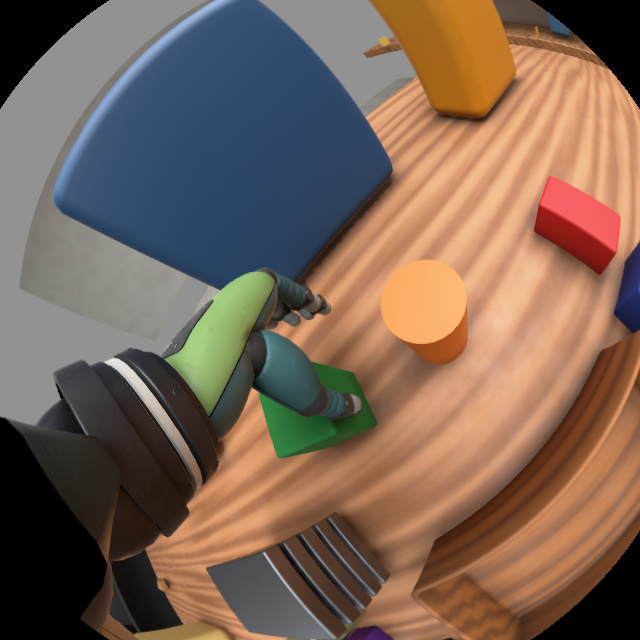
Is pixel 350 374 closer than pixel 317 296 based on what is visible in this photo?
No

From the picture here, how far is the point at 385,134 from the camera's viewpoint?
37.1 cm

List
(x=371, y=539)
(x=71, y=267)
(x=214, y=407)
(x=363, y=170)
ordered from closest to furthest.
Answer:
(x=214, y=407)
(x=371, y=539)
(x=363, y=170)
(x=71, y=267)

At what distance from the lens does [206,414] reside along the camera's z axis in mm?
65

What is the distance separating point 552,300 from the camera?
5.83 inches

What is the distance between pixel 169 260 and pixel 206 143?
0.138m

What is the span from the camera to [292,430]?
7.07 inches

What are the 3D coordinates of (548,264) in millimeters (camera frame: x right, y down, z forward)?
(245, -60, 156)

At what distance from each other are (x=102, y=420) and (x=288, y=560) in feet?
0.683

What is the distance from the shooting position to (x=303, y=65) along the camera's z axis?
14.2 cm

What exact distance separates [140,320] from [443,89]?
4.507 m

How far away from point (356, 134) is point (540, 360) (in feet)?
1.099

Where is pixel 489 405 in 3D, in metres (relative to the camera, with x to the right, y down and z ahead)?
(0.159, 0.080, 0.166)

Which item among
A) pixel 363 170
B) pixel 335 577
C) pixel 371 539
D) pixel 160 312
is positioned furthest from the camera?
pixel 160 312

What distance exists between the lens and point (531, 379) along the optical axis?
0.146m

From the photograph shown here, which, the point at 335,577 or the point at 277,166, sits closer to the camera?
the point at 335,577

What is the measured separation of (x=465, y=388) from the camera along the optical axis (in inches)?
7.30

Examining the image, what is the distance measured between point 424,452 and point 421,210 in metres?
0.297

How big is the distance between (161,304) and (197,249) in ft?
13.194

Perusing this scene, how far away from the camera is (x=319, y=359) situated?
0.298 metres

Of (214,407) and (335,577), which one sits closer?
(214,407)

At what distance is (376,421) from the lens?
0.732 ft

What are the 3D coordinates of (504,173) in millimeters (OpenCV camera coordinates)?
(260, -206, 204)
